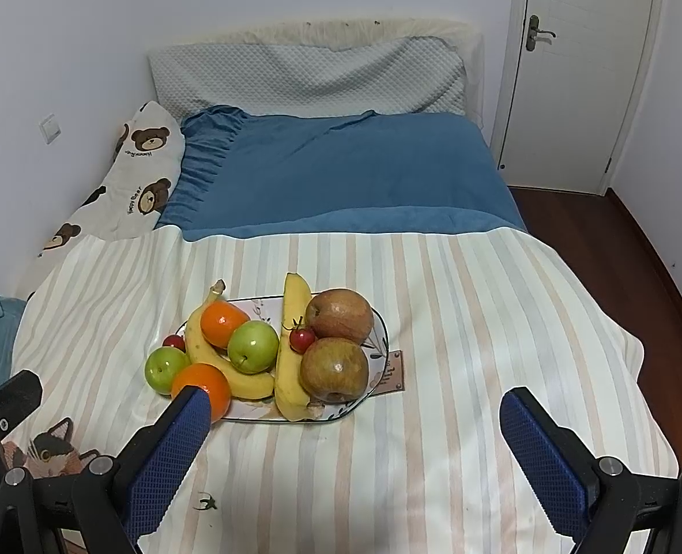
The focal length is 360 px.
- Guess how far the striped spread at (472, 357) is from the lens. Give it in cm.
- 33.5 cm
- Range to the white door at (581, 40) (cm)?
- 116.2 cm
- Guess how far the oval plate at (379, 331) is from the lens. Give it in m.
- 0.377 m
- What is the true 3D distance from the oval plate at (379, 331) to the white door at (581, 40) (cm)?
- 185.8 cm
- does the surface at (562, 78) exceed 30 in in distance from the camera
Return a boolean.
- true
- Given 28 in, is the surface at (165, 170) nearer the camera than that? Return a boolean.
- false
